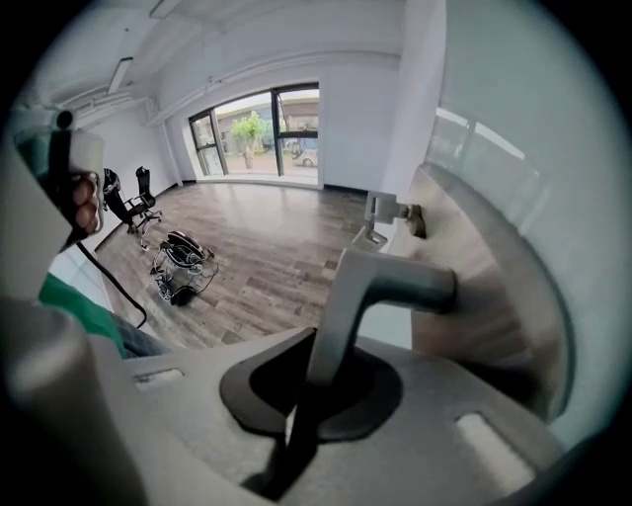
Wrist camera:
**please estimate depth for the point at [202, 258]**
4.5 ft

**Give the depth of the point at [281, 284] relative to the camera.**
4.1 ft

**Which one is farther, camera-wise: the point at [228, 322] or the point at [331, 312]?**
the point at [228, 322]

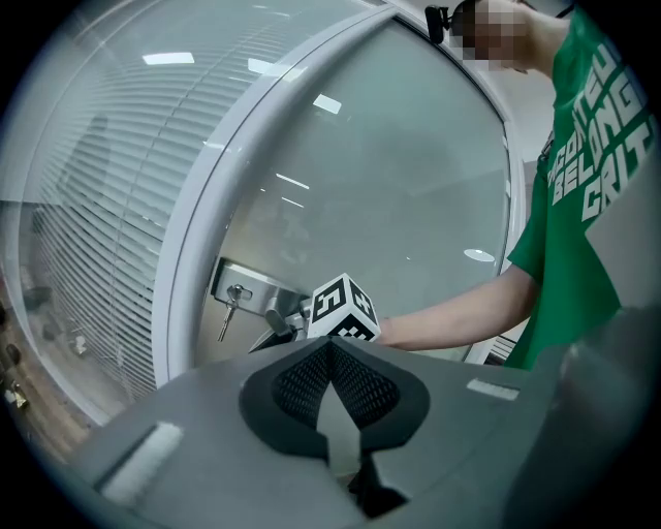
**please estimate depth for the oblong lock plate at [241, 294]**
0.7 ft

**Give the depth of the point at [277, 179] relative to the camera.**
0.7 ft

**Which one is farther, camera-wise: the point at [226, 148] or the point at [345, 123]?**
the point at [345, 123]

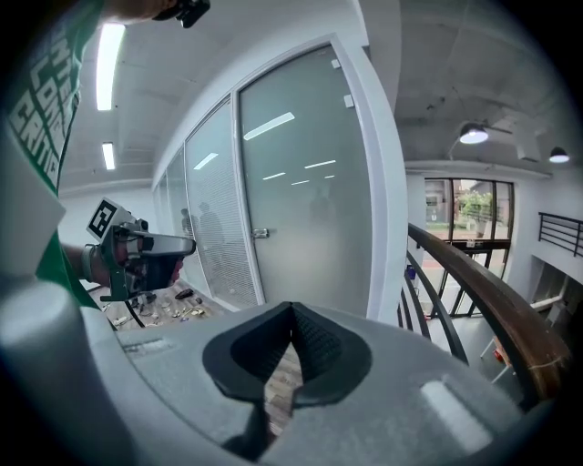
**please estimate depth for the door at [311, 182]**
2.5 ft

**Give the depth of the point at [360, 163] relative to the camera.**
2.0 ft

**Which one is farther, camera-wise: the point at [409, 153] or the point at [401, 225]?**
the point at [409, 153]

